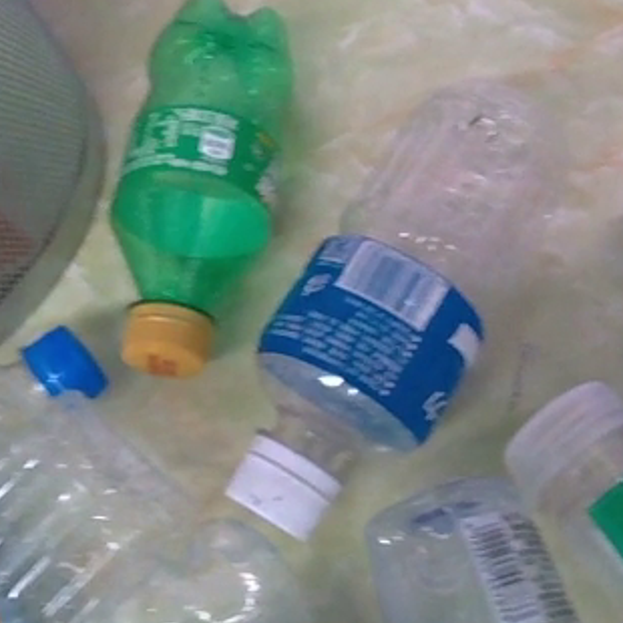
(1) To drag a cursor across this photo from the green bottle near (191, 220) to the barcode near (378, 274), which way would you move the mouse, left or right?
Solution: right
(2) If a gripper can open just wide enough to grasp the green bottle near (191, 220), can it open wide enough to grasp the barcode?
Solution: yes
(3) Could the robot's hand less easily wrap fully around the green bottle near (191, 220) than around the barcode?
Solution: yes
(4) If a cursor moved straight across the picture from left to right, would it pass the green bottle near (191, 220) before the barcode?
Solution: yes
